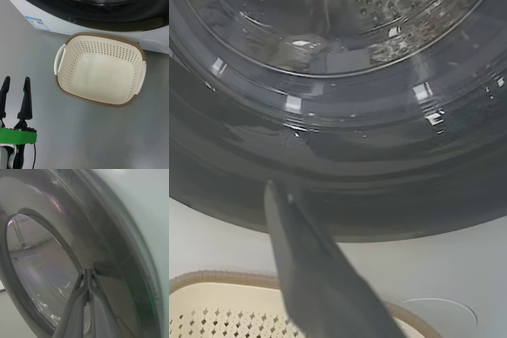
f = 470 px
- the surface at (189, 6) observed depth: 33.9 centimeters
- range the surface at (441, 99) to the surface at (400, 203): 9.0 centimeters
- the surface at (428, 135) camera range: 40.6 centimeters
- closer one (the surface at (363, 177), the surface at (443, 248)): The surface at (363, 177)
